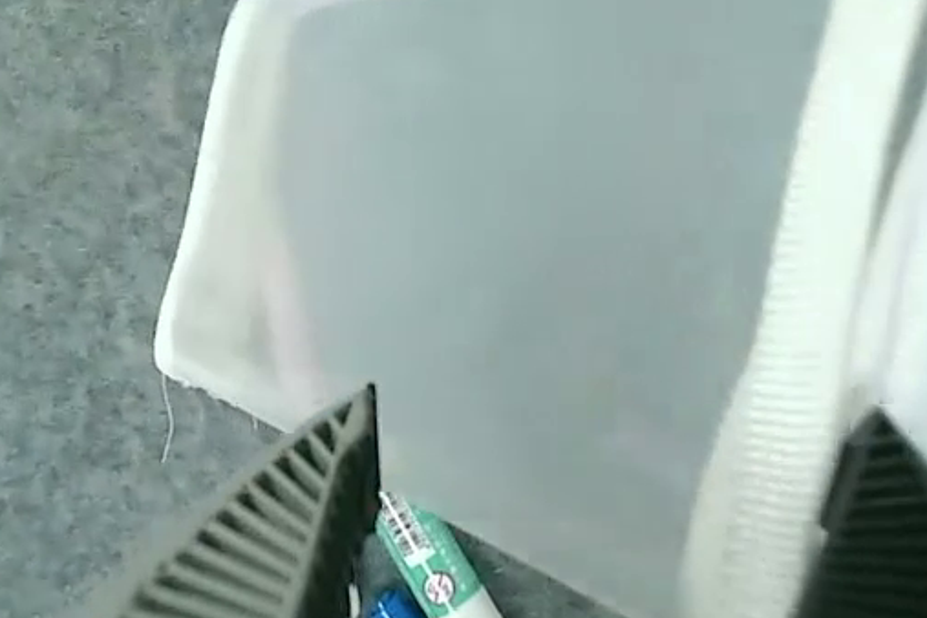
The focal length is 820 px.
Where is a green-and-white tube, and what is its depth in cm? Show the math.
Pixel: (463, 617)
Edges: (416, 596), (469, 564)
Apparent span = √((469 − 416)² + (596 − 564)²) = 62 px
Physical span ≈ 1.9 cm
Depth = focal length × physical span / apparent span = 820 × 1.9 / 62 = 25.1 cm
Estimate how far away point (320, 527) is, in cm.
7.8
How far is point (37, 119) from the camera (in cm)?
27.9
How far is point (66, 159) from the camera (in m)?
0.278
